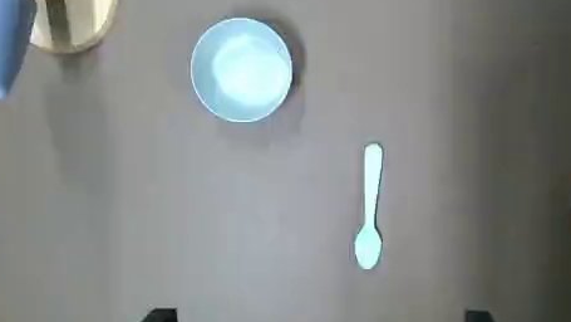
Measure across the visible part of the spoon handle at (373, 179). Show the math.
Actual size: about 10.5 cm
Edge pixels: (373, 144), (373, 225)
Size in pixels = 225 - 144 = 81 px
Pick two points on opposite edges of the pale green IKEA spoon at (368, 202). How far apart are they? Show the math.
Actual size: about 16.1 cm
Edge pixels: (367, 268), (369, 144)
Size in pixels = sqrt((369 - 367)^2 + (268 - 144)^2) = 124 px
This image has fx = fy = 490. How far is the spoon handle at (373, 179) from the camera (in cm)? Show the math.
Depth = focal length * actual size / size in pixels = 490 * 10.5 / 81 = 63.5 cm
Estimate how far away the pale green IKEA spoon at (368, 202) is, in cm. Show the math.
Depth = focal length * actual size / size in pixels = 490 * 16.1 / 124 = 63.6 cm
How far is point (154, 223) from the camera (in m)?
0.641
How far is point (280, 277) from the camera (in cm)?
64.1
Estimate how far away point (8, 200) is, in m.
0.647
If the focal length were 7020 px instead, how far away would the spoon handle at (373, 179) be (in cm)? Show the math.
Depth = focal length * actual size / size in pixels = 7020 * 10.5 / 81 = 910.0 cm
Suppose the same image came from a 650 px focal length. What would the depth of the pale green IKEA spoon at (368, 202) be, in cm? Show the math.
Depth = focal length * actual size / size in pixels = 650 * 16.1 / 124 = 84.4 cm
